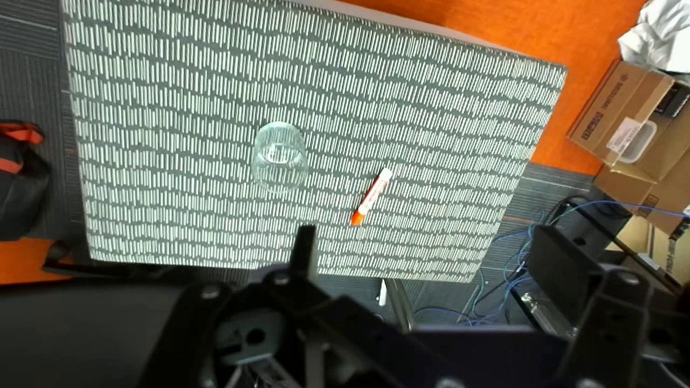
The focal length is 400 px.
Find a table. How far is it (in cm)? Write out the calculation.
Pixel: (162, 215)
Endpoints: (75, 123), (533, 151)
Apparent size = √((533 − 75)² + (151 − 123)²) = 459 px
Real size ≈ 73.7 cm
Distance from the camera = focal length × real size ÷ apparent size = 400 × 73.7 ÷ 459 = 64.2 cm
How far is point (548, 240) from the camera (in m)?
0.15
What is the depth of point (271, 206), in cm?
69.4
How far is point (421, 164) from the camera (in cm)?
70.1
